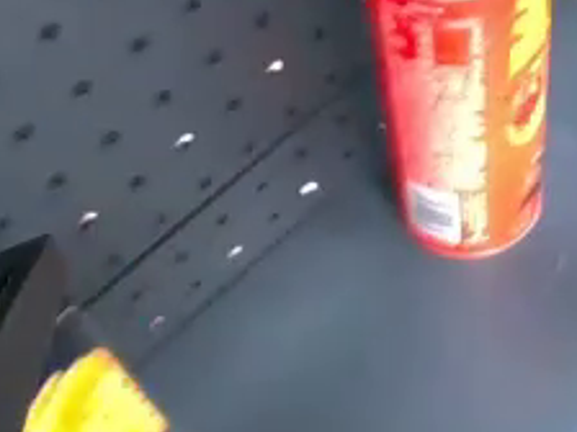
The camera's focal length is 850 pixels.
From where this photo was taken, how far away is the spot at pixel column 395, row 189?
Answer: 419 mm
What is the depth value of the spot at pixel column 179, row 68?
Answer: 327 mm
Camera distance of the spot at pixel column 21, row 101?
Answer: 290 mm
Let me check the distance from the spot at pixel column 395, row 189 to the spot at pixel column 179, row 68.
Answer: 138 mm
what is distance of the spot at pixel column 191, row 235 to the camera
Answer: 375 mm
How far away does the spot at pixel column 529, row 163 sit from the point where this was shot?
Answer: 367 mm
